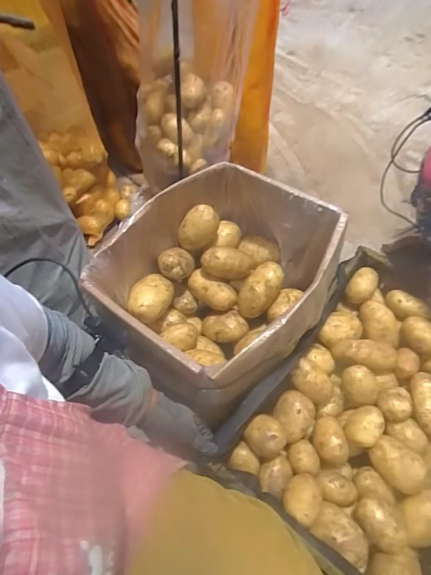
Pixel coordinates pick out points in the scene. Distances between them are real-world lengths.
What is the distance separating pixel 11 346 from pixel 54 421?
0.223 feet

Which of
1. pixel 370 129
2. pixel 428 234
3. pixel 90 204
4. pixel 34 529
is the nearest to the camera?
pixel 34 529

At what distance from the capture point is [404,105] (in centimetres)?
155.2

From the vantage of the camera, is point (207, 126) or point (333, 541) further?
point (207, 126)

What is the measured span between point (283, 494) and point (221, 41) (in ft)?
2.948

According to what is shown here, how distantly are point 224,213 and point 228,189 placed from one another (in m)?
0.097

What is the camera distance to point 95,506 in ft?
0.929

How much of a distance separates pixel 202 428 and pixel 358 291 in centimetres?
45.0

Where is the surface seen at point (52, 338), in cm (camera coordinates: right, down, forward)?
(-19.2, 6.0, 41.2)

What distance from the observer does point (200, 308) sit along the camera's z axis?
95.5 cm

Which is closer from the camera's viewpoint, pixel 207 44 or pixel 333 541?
pixel 333 541

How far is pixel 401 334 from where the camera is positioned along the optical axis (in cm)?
75.2

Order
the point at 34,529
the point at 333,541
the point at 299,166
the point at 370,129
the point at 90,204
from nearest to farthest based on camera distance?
the point at 34,529 → the point at 333,541 → the point at 90,204 → the point at 299,166 → the point at 370,129

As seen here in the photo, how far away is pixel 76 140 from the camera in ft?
3.584

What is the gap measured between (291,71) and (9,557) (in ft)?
6.371

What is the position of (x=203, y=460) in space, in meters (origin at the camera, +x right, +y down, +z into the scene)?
(-0.019, 0.286, 0.579)

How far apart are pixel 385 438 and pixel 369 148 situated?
4.117 feet

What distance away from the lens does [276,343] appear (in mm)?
594

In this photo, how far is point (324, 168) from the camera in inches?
52.44

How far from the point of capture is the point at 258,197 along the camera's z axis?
2.659ft

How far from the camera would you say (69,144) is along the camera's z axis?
3.571 ft

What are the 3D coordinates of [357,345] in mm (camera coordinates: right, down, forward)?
(288, 117, 710)

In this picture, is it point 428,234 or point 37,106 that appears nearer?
point 428,234
